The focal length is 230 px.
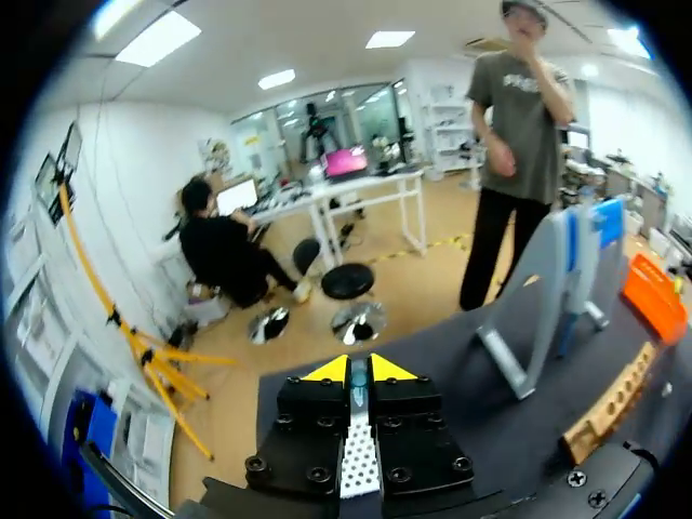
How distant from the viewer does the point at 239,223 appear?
119.7cm

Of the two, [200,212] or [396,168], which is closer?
[200,212]

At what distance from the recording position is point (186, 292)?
1.86 metres

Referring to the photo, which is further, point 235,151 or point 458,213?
point 235,151

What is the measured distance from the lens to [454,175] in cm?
388.5

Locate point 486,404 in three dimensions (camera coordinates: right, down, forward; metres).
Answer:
(0.201, 0.211, 0.273)

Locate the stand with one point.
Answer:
(541, 314)

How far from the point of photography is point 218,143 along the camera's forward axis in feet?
11.02

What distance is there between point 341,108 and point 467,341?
18.750 feet

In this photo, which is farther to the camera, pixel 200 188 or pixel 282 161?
pixel 282 161

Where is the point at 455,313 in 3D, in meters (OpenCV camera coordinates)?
(0.645, 0.280, 1.396)

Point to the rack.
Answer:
(611, 406)

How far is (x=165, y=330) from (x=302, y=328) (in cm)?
144.2

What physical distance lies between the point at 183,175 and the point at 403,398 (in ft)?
11.61

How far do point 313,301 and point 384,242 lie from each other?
0.97 m

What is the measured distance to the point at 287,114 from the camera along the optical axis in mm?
4295

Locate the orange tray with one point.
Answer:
(652, 297)

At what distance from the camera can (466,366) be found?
34.3 cm

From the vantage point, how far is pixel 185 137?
2273mm

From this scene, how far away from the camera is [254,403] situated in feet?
3.64
